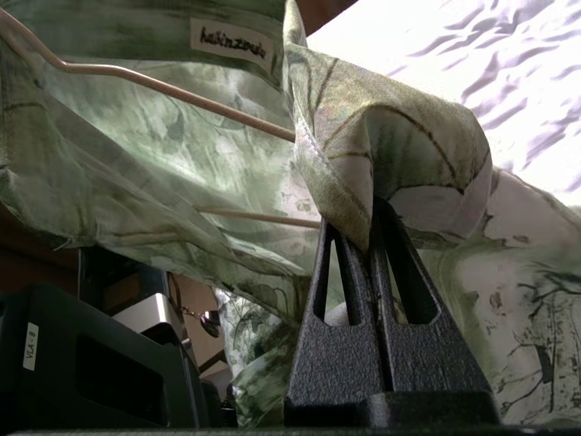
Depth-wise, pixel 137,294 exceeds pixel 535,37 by 18.9 cm.
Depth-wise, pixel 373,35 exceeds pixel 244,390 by 19.7 cm.
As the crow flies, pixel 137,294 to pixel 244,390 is 27.9 cm.
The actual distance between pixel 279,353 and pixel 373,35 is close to 53.9 cm.
